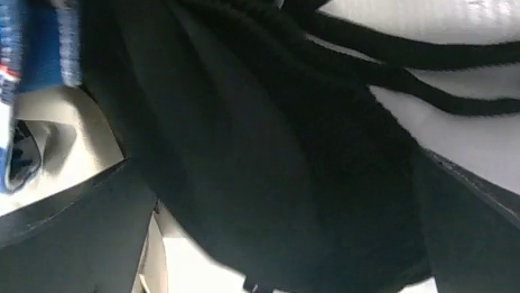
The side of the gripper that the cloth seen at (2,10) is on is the left.
